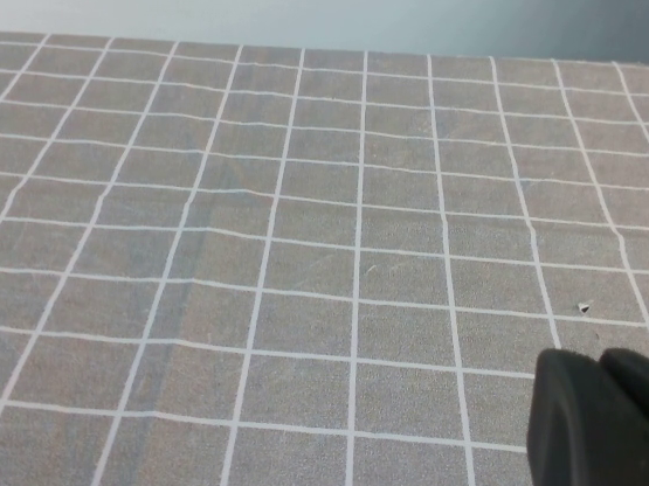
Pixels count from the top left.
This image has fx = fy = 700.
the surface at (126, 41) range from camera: 66 cm
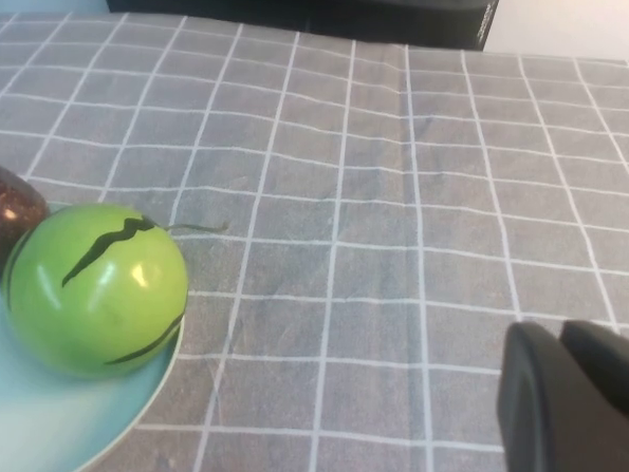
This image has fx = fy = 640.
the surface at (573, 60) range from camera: 62 cm
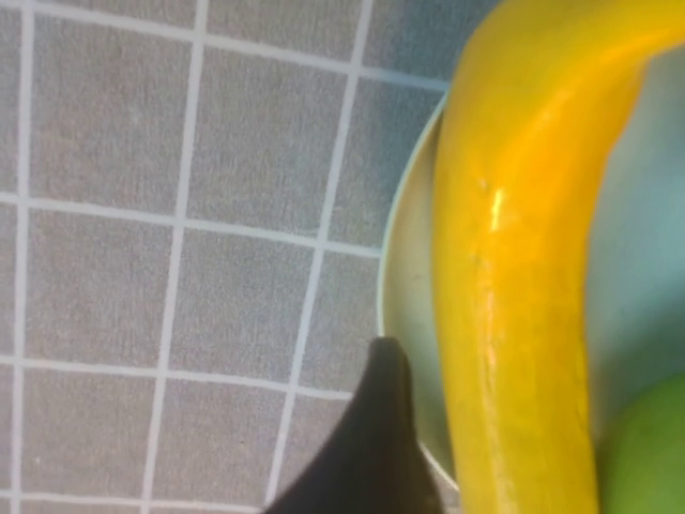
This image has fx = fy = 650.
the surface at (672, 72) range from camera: 17 cm
